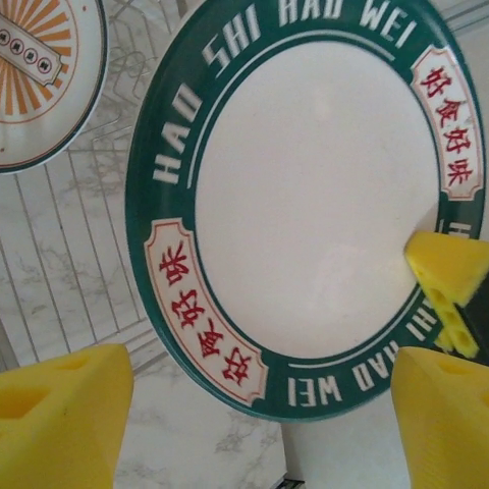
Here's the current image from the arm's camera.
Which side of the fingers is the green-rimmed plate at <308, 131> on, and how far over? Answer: About 1.7 cm right, I think.
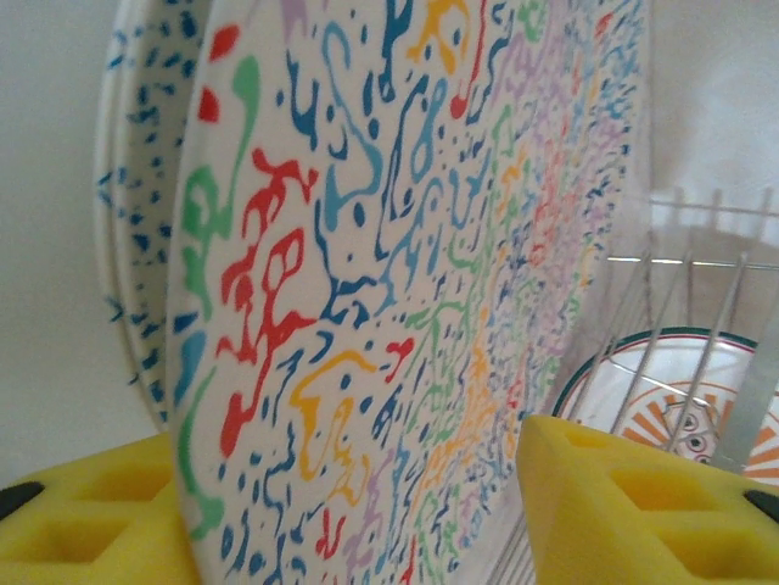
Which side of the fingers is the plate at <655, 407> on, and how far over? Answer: About 16.8 cm right, I think.
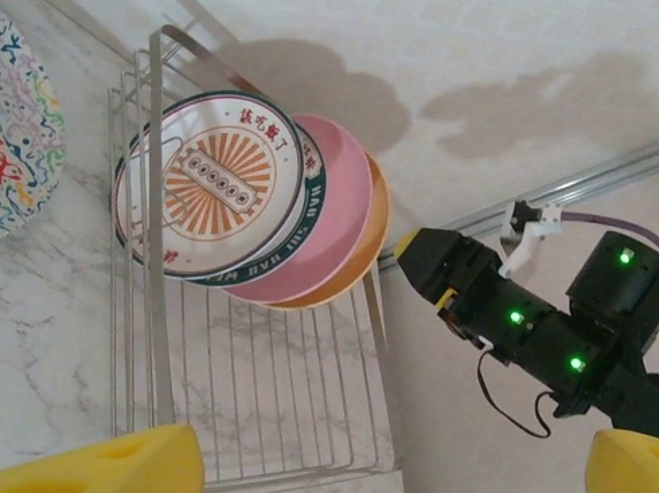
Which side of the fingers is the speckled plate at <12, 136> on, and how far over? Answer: About 29.6 cm left, I think.
